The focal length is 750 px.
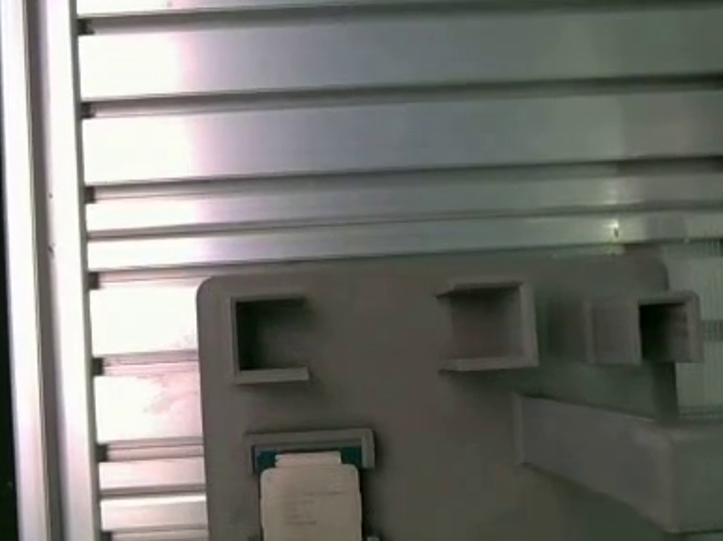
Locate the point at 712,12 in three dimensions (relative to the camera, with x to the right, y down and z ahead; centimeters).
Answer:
(16.7, -12.3, 38.1)

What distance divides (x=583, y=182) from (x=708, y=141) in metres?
0.064

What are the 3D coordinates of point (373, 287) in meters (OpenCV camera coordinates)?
(0.005, 0.008, 0.344)

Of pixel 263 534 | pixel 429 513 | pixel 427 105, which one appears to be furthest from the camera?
pixel 427 105

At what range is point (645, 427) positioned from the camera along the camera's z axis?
218mm

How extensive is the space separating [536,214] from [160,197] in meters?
0.177

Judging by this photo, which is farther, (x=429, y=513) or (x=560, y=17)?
(x=560, y=17)

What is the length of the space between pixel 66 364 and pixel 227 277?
0.085 metres

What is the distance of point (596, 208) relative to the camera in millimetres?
366

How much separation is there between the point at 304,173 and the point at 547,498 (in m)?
0.187

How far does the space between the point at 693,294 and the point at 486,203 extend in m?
0.097

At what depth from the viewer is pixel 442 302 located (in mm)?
346

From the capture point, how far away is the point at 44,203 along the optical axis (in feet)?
1.101

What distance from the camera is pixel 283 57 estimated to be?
355 millimetres

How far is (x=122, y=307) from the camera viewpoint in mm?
335

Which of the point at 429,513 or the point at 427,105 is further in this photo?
the point at 427,105

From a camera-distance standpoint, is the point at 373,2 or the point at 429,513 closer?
the point at 429,513

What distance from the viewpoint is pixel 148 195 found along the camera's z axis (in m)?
0.342

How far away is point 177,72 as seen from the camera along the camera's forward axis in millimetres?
348

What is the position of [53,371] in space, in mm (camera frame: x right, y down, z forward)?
(-142, 46, 329)

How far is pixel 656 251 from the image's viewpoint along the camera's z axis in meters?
0.367

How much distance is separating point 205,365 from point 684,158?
0.810 ft

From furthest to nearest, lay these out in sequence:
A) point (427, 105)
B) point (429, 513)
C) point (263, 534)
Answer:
point (427, 105)
point (429, 513)
point (263, 534)
